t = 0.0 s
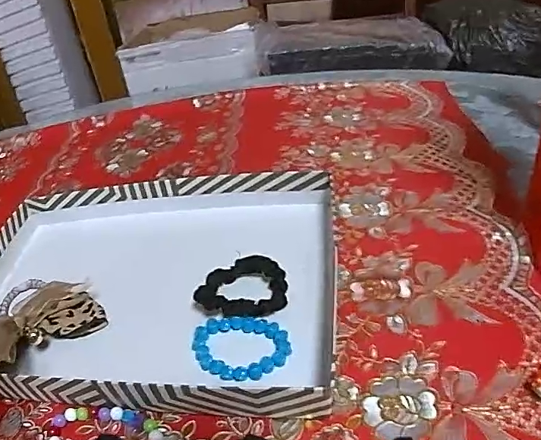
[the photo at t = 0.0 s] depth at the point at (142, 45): 81.9 centimetres.
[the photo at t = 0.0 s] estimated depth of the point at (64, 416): 27.8 centimetres.
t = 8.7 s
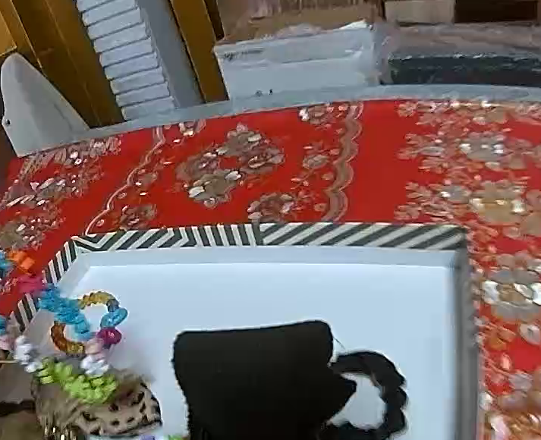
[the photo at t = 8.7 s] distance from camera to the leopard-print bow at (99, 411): 25.3 centimetres.
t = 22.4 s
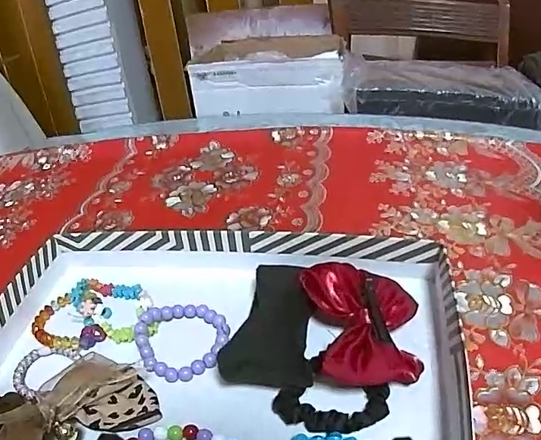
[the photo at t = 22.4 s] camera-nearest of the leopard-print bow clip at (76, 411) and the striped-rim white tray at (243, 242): The leopard-print bow clip.
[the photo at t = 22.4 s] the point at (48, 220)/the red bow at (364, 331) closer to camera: The red bow at (364, 331).
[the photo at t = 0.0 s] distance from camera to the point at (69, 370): 31.3 centimetres.
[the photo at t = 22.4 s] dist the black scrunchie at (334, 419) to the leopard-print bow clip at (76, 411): 15.1 centimetres.
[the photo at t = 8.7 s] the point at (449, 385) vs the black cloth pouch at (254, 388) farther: The point at (449, 385).
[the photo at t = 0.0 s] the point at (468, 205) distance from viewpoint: 41.7 centimetres.
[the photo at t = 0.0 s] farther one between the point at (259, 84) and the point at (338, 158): The point at (259, 84).
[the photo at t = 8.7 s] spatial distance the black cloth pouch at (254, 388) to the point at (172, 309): 23.4 centimetres.
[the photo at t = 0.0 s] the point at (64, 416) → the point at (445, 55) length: 78.0 centimetres.
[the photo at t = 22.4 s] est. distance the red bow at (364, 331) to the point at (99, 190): 39.5 centimetres.
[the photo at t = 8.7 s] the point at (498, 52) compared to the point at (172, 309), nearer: The point at (172, 309).
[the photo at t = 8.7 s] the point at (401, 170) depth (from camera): 42.9 centimetres.
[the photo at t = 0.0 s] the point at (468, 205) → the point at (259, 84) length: 42.0 centimetres.
